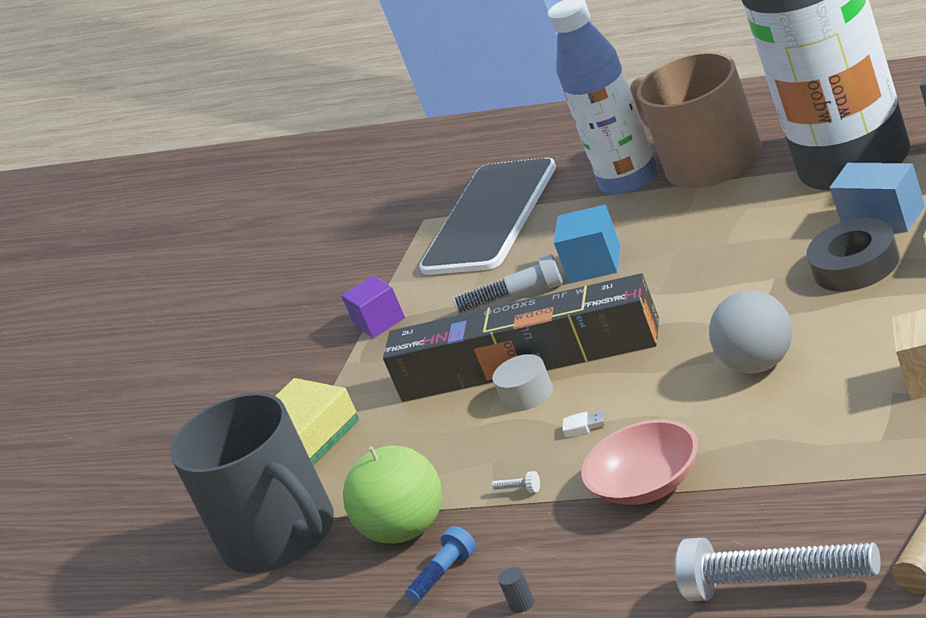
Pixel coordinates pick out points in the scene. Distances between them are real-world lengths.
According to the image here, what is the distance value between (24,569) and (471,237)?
440 millimetres

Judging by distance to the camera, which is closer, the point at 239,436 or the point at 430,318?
the point at 239,436

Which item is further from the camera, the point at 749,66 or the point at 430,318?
the point at 749,66

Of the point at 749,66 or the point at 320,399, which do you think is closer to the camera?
the point at 320,399

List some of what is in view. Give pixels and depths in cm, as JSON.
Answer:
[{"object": "block", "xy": [587, 244], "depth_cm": 187.7}, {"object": "bowl", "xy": [640, 462], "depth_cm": 167.2}]

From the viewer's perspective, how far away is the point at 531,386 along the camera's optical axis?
69.65 inches

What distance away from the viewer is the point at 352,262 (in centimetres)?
204.5

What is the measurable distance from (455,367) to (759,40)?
1.073 ft

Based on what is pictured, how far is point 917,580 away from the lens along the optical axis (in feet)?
4.814

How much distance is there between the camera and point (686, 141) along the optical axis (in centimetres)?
192.7

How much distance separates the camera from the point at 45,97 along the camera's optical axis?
424.0cm

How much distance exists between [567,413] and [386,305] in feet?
0.753

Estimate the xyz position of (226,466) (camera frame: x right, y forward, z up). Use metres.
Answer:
(-0.158, 1.677, -0.105)

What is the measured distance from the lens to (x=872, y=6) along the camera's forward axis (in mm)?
3487

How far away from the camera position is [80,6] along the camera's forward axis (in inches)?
178.47

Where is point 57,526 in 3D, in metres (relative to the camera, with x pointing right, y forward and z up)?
(-0.302, 1.868, -0.162)

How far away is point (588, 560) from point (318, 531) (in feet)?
0.634

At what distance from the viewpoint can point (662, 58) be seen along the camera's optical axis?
3.578 m
